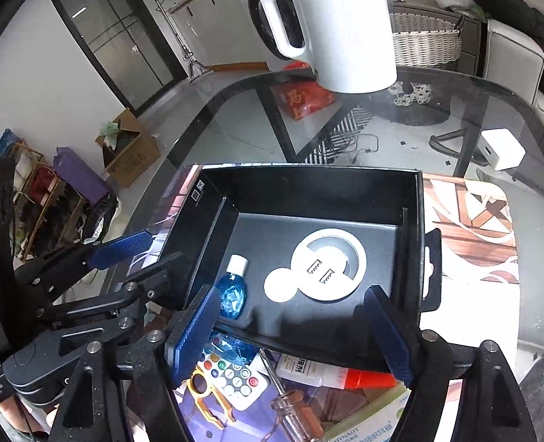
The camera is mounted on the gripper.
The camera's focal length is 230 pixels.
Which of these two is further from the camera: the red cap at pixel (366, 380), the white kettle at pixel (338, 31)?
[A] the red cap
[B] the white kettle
B
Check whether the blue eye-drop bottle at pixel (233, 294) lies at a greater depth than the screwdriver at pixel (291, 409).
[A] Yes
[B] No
A
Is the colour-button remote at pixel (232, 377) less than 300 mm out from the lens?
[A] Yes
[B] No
A
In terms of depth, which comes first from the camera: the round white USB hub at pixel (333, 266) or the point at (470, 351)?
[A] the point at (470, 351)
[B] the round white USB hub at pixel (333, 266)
A
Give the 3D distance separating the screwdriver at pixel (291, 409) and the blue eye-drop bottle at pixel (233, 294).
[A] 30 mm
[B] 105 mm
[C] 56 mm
B
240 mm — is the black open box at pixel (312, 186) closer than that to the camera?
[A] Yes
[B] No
A
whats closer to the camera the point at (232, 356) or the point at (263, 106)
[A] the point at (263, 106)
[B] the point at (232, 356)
B
